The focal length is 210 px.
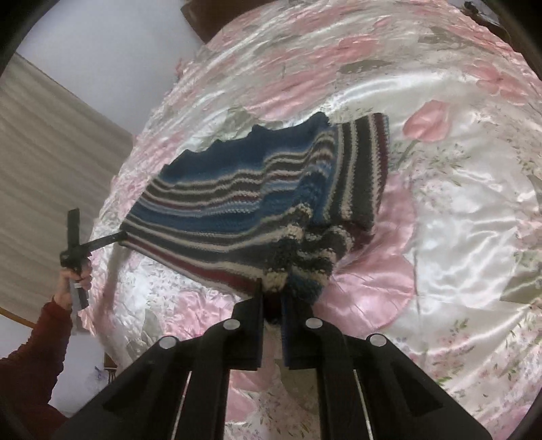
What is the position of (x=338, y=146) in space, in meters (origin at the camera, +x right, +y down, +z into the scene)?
(0.083, -0.104, 0.232)

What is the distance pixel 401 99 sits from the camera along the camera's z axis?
213mm

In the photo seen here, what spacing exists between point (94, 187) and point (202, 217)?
1.344 meters

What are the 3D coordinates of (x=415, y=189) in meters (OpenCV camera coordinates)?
(0.145, -0.042, 0.169)

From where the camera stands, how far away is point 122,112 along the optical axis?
44.78 inches

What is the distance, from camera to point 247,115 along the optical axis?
0.428m

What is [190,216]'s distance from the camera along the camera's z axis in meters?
0.344

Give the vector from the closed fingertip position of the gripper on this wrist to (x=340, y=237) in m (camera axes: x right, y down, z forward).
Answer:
(0.059, -0.031, 0.042)

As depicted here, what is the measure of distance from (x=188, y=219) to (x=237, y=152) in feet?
0.495

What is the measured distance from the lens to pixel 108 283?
1.517 ft

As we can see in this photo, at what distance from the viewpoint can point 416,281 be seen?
0.459ft

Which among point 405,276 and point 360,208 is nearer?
point 405,276

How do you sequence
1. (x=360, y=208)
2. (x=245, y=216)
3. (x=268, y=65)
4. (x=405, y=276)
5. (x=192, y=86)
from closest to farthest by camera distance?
(x=405, y=276) < (x=360, y=208) < (x=245, y=216) < (x=268, y=65) < (x=192, y=86)

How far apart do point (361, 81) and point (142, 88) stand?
6.234 feet

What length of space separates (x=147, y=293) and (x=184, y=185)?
0.236 m

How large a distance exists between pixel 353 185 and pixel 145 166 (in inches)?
28.76

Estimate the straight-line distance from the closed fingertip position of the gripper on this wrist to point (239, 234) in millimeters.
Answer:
149

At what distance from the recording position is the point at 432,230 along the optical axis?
145 millimetres

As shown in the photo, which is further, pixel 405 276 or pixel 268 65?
pixel 268 65

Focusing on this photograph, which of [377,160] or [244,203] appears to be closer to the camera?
[377,160]

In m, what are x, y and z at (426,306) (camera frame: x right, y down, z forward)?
(0.127, 0.061, 0.126)

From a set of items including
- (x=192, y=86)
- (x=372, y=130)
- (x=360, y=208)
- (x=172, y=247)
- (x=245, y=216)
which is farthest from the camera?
(x=192, y=86)

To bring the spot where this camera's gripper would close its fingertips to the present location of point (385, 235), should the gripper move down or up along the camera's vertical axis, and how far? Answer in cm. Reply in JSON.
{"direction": "up", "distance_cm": 3.2}

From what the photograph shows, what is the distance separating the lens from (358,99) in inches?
10.18

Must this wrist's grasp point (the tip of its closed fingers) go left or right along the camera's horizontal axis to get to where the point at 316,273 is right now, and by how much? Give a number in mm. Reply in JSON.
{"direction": "right", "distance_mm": 35}

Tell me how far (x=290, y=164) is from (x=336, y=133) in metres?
0.076

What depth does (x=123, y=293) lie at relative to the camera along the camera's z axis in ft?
1.322
